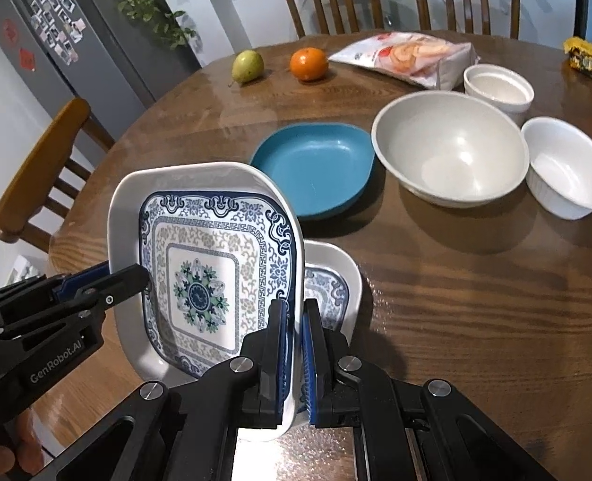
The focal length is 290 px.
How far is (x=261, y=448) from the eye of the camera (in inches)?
6.97

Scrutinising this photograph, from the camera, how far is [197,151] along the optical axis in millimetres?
399

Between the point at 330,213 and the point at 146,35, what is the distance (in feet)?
4.489

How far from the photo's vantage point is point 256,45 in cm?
132.0

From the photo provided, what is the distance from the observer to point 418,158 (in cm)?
26.1

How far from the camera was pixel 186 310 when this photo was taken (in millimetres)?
165

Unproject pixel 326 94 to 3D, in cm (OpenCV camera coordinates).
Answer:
(4.6, -21.3, 38.7)

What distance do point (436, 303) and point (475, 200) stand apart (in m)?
0.082

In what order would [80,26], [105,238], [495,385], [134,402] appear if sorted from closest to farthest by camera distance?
[134,402]
[495,385]
[105,238]
[80,26]

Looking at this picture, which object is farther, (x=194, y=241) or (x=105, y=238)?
(x=105, y=238)

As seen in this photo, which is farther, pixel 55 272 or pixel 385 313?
pixel 55 272

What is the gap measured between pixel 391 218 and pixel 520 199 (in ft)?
0.451

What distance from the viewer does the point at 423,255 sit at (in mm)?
224

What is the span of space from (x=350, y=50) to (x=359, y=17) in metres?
0.967

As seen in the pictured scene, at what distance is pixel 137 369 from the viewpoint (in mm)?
176

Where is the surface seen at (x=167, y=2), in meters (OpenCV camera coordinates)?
(-0.622, -1.154, 0.959)

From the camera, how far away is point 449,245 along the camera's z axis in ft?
0.725

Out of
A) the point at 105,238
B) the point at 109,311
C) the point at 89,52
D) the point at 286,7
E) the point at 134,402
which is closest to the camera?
the point at 134,402

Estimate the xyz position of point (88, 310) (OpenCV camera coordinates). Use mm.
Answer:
(-101, 35, 113)

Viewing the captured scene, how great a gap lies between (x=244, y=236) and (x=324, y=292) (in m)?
0.107

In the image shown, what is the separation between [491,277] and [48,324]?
0.955 feet

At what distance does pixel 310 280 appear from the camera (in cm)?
23.5
